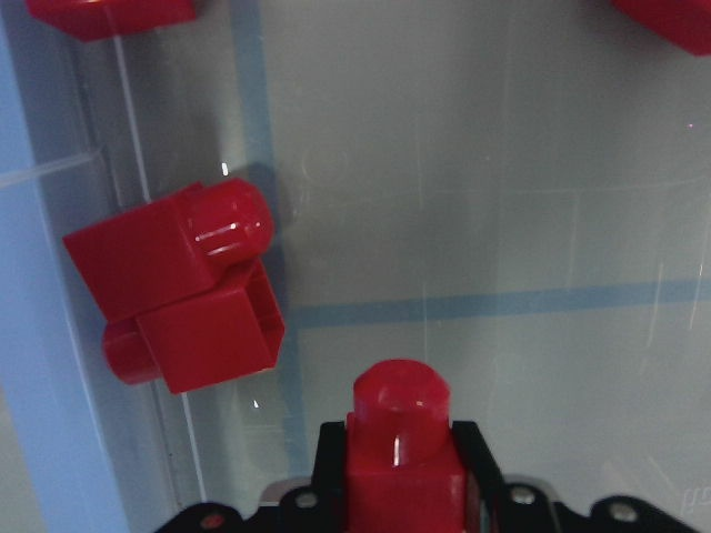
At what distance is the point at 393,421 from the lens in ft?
0.437

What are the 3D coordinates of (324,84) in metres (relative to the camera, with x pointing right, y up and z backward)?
(-0.012, 0.063, -0.178)

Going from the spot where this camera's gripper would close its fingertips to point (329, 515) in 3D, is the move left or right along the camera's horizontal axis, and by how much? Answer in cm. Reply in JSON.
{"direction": "left", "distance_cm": 1.8}

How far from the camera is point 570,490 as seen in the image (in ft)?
0.789

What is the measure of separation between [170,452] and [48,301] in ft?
0.298

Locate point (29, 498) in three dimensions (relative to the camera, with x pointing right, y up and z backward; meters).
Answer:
(-0.147, -0.103, -0.227)

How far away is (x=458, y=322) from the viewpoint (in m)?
0.210

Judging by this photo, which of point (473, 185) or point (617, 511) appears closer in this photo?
point (617, 511)

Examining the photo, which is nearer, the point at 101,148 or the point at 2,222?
the point at 2,222

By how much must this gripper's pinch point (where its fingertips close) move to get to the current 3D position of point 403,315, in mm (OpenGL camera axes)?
(6, 38, -47)

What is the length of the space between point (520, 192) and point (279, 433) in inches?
5.54

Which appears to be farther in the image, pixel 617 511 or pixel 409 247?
pixel 409 247

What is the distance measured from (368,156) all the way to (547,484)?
0.394ft

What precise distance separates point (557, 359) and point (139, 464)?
176 millimetres

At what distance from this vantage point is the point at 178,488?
22.7 centimetres

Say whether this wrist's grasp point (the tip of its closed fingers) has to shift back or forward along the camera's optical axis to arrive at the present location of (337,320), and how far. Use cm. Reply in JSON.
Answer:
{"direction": "forward", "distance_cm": 4.6}

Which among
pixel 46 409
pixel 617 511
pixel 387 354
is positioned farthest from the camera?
pixel 387 354

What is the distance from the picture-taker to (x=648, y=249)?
0.204m

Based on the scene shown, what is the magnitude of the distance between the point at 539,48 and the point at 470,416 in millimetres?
150

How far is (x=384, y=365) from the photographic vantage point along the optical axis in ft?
0.487

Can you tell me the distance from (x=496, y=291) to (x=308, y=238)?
78mm

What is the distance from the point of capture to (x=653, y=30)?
0.574 feet

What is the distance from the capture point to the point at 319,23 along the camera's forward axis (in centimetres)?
17.2

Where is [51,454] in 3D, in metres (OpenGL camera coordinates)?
(-0.111, -0.068, -0.185)

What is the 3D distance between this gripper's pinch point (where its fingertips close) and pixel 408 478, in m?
0.031

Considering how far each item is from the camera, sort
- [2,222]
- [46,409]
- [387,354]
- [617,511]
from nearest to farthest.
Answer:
[617,511] < [2,222] < [46,409] < [387,354]

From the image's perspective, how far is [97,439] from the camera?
0.182 m
